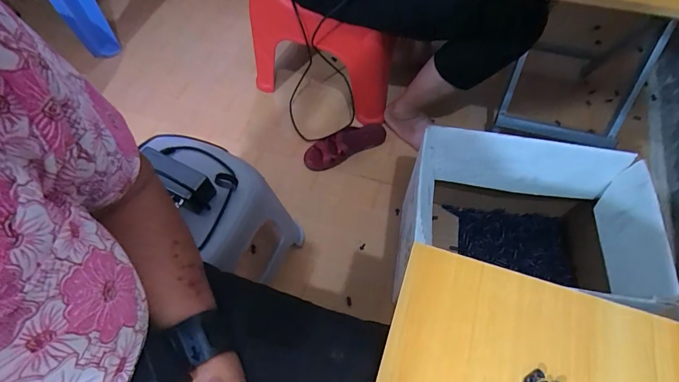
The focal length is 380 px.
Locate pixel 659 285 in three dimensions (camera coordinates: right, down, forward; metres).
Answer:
(0.489, 0.144, 0.579)

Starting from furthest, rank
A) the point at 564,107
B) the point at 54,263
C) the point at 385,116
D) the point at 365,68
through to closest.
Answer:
the point at 564,107, the point at 385,116, the point at 365,68, the point at 54,263

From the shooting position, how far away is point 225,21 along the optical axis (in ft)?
4.36

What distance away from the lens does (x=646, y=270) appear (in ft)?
2.00

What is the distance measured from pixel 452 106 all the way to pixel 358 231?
52.7 centimetres

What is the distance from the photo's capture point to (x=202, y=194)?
56.7 centimetres

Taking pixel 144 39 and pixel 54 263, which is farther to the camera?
pixel 144 39

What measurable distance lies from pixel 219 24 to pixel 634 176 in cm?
129.4

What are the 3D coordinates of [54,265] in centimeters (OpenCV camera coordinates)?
(-14.8, 3.9, 19.7)

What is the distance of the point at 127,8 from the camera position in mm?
1297

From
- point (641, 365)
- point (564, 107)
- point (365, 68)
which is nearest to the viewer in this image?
point (641, 365)

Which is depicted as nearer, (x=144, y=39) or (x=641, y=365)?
(x=641, y=365)

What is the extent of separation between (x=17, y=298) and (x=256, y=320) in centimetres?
19.0

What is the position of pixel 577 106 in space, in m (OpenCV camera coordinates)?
(0.756, -0.270, 1.207)

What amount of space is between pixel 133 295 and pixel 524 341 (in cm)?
29.9

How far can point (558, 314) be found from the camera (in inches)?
12.75

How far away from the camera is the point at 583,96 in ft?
3.90

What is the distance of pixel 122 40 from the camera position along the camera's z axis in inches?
47.92

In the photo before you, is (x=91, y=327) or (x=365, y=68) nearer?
(x=91, y=327)

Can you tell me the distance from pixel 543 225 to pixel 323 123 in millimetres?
614

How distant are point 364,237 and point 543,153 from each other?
0.41 meters

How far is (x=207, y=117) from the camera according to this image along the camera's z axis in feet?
3.61

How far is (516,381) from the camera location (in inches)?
11.80
